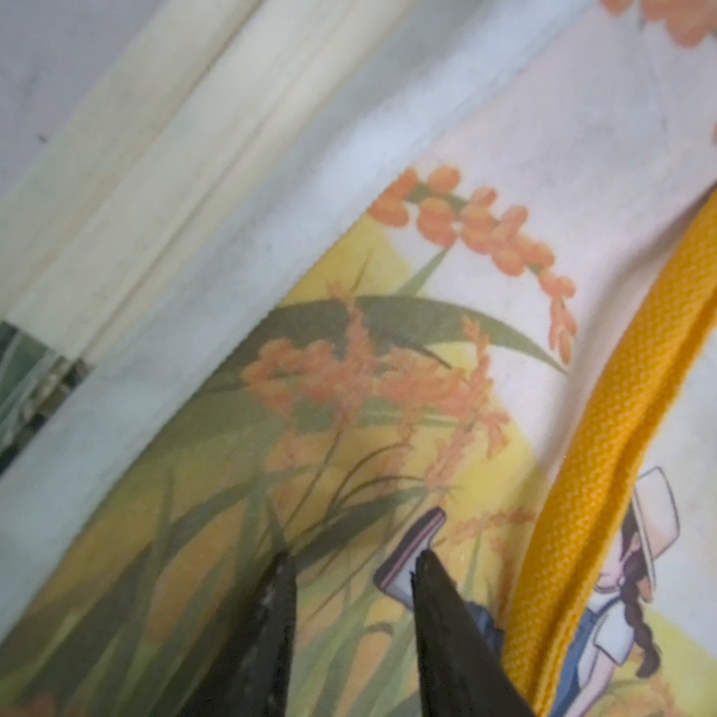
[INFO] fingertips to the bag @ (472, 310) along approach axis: 3.3 cm
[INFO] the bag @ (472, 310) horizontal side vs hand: right
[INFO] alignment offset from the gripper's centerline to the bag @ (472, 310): 3.0 cm to the right, 5.0 cm up
